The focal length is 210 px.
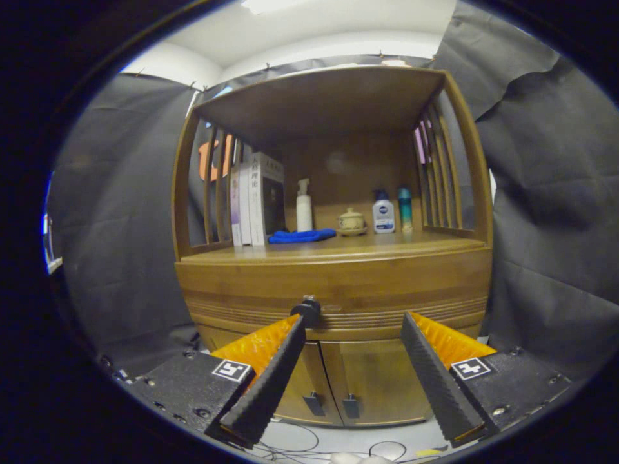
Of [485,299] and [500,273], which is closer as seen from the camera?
[485,299]

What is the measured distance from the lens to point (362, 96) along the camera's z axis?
34.9 centimetres

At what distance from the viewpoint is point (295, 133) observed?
0.56 meters

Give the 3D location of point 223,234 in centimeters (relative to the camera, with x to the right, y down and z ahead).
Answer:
(-23.2, 0.6, 52.1)

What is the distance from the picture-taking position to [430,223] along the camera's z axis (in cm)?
48.4

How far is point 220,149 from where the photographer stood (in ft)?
1.64

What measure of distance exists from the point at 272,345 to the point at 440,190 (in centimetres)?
46.1

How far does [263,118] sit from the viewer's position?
44.4 cm

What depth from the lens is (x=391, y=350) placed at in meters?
0.24

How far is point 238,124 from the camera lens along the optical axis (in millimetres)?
458

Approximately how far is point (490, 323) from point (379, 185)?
80.3 centimetres

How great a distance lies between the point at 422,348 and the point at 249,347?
3.83 inches

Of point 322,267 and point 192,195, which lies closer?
point 322,267

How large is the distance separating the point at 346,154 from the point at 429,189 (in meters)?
0.28

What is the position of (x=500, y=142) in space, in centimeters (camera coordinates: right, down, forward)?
(67.4, -40.4, 44.5)

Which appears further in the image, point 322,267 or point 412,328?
point 322,267

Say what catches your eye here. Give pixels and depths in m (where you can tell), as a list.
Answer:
- small lidded pot [351, 223]: 0.538 m
- small dark knob [309, 309]
- countertop [349, 249]
- white pump bottle [304, 209]: 0.587 m
- lotion bottle [383, 214]: 0.541 m
- wooden cabinet [335, 283]: 0.269 m

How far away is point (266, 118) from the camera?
44.8 cm
